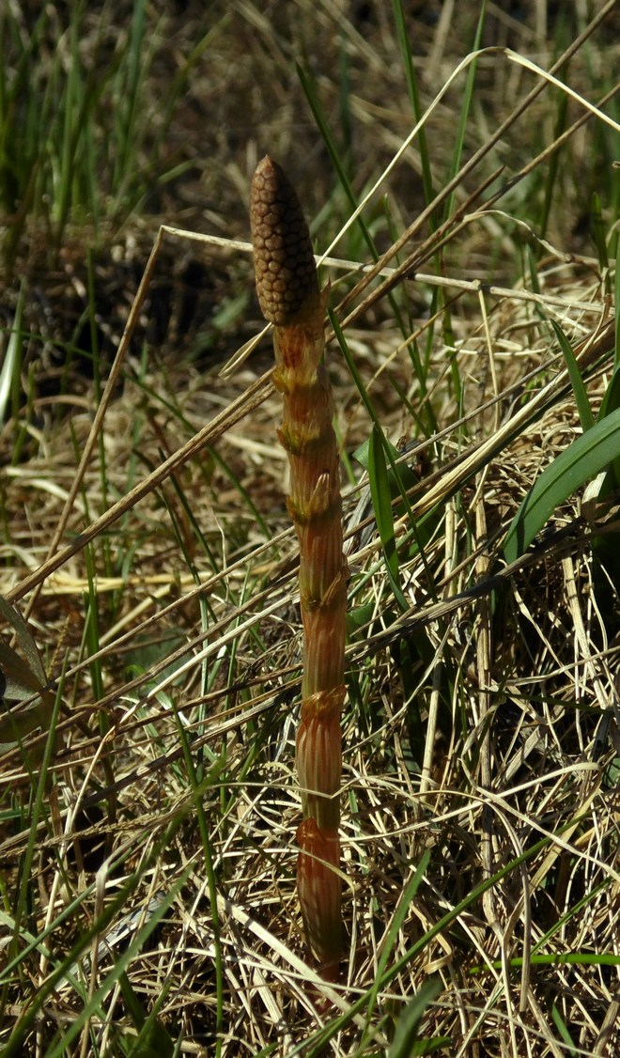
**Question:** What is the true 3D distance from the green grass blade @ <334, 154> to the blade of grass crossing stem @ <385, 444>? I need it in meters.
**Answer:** In the real scene, the green grass blade @ <334, 154> and the blade of grass crossing stem @ <385, 444> are separated by 0.073 meters, point to point.

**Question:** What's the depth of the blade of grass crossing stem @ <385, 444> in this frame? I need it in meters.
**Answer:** The blade of grass crossing stem @ <385, 444> appears at a camera distance of 0.310 meters.

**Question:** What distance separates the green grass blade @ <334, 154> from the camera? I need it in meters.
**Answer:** Judging by eye, the green grass blade @ <334, 154> is 0.342 meters from the camera.

